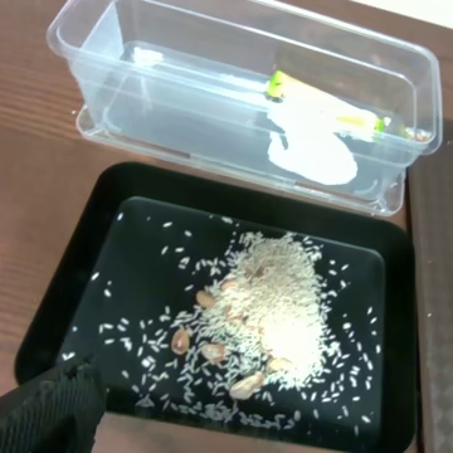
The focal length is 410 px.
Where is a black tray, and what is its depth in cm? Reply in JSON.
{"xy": [144, 196], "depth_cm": 36.8}
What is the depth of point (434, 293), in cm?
38.3
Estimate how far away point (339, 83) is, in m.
0.434
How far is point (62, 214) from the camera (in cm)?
34.9
